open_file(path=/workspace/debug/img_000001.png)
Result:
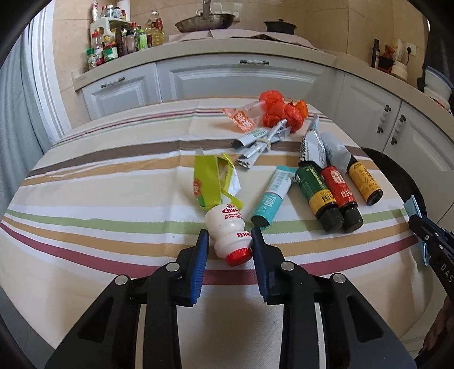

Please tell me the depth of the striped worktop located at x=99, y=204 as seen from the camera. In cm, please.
~15.3 cm
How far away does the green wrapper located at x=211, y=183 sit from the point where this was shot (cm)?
~14.1 cm
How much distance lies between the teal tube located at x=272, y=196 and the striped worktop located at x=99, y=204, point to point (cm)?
~18.1 cm
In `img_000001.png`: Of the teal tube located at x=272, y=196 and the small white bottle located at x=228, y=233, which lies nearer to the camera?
The small white bottle
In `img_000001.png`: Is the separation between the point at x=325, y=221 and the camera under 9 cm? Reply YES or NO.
NO
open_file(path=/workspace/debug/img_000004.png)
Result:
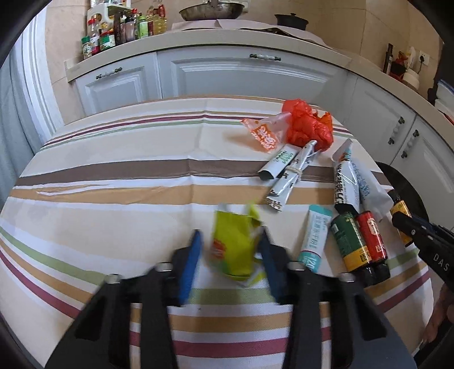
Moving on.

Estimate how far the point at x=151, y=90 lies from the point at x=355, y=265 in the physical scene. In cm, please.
~73.7 cm
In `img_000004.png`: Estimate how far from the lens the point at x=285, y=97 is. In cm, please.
~63.4 cm
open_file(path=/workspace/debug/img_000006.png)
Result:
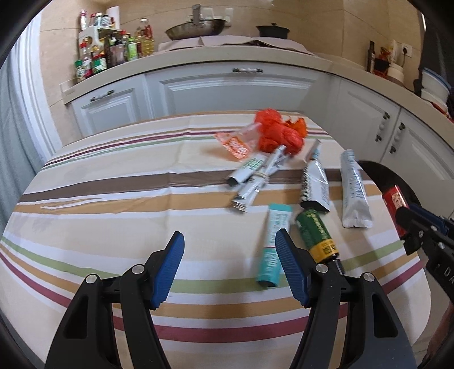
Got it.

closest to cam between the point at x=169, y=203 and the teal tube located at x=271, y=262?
The teal tube located at x=271, y=262
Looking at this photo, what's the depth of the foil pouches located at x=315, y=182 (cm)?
~17.7 cm
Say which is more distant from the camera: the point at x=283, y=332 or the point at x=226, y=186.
The point at x=226, y=186
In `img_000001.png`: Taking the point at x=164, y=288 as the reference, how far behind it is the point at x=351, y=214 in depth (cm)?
~6.3 cm
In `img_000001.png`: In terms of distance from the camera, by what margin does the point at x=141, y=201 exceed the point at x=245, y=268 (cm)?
~4.3 cm
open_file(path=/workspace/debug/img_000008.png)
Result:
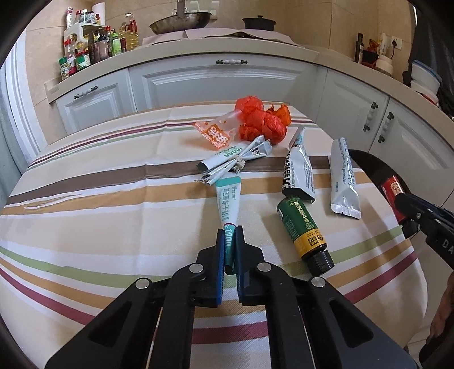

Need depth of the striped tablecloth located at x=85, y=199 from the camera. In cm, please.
~16.1 cm
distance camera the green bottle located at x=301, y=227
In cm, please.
~12.3 cm
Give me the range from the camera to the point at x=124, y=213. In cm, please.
~15.1 cm
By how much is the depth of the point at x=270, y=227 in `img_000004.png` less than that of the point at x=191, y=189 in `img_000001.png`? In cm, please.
2.6 cm
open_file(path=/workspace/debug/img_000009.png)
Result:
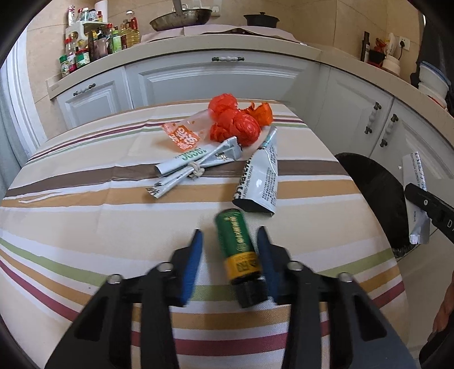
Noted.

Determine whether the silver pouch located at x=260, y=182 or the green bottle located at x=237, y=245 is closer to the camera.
The green bottle
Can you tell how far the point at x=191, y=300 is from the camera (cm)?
~10.0 cm
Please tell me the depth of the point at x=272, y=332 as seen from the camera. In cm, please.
~8.4 cm
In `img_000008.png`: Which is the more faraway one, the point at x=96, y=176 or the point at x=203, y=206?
The point at x=96, y=176
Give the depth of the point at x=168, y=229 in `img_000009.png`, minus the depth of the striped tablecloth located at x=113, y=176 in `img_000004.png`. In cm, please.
-3.8 cm
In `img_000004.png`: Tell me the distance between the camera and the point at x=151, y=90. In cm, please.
~54.0 cm
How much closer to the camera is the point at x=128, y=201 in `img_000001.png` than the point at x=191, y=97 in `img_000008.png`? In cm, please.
45.1 cm
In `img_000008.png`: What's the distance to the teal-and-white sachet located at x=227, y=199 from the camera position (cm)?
~14.6 cm
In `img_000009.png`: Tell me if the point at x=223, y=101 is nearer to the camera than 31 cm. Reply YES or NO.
YES
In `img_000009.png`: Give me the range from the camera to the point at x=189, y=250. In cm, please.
~9.3 cm
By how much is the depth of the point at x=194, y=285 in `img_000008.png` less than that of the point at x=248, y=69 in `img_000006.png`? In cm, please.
46.8 cm
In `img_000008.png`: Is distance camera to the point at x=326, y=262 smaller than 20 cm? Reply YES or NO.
YES
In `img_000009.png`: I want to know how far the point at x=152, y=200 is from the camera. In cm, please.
~15.8 cm
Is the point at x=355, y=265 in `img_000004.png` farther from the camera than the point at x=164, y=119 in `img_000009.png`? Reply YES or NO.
NO
